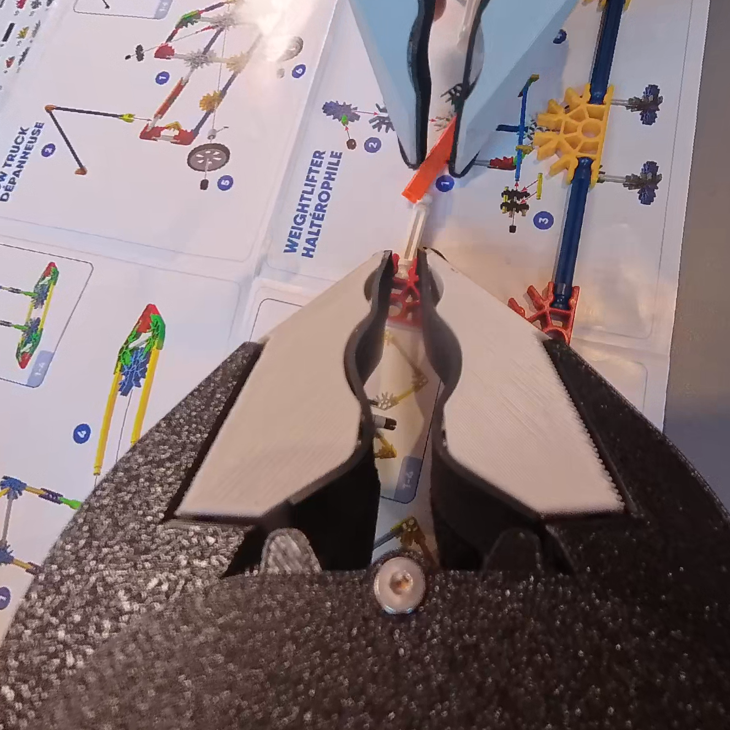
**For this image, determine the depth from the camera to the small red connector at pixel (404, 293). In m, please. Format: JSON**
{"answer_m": 0.151}

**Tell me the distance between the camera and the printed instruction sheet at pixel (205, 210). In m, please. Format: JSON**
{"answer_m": 0.179}

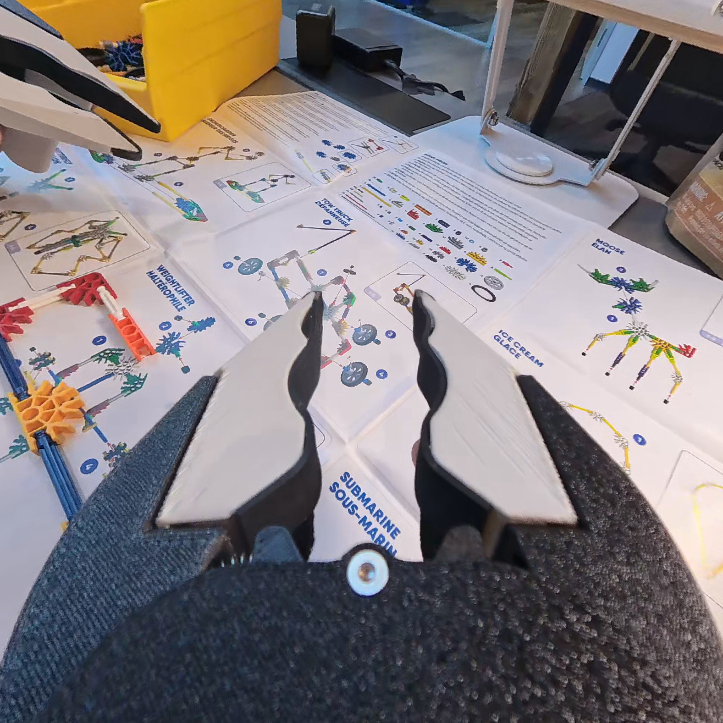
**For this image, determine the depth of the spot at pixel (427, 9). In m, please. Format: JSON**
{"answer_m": 3.762}

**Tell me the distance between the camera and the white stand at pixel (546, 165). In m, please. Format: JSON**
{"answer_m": 0.376}

